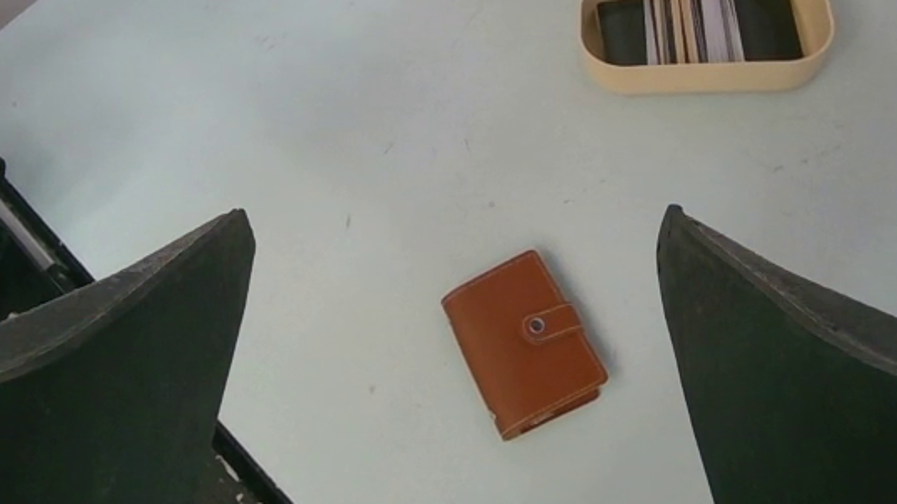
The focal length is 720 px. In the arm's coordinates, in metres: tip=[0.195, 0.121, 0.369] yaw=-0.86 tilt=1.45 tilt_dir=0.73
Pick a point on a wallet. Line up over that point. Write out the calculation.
Wallet: pixel (535, 366)
Spot straight below the gripper: (568, 467)
Offset right in the image: about -0.015 m
Offset up in the image: about 0.059 m
Image right, in the arm's axes = (cos(yaw), sin(yaw)) = (cos(-0.86), sin(-0.86)) = (0.652, -0.758)
Image up, in the arm's axes = (-sin(yaw), cos(yaw)) = (0.758, 0.652)
Move = offset right * image right + offset up * image up = -0.015 * (0.652, -0.758) + 0.059 * (0.758, 0.652) = (0.035, 0.050) m
New position = tip + move = (0.195, 0.121) + (0.035, 0.050) = (0.230, 0.171) m
Length of the move = sqrt(0.035^2 + 0.050^2) = 0.061 m
Already lined up (within 0.02 m)? 0.061 >= 0.02, so no
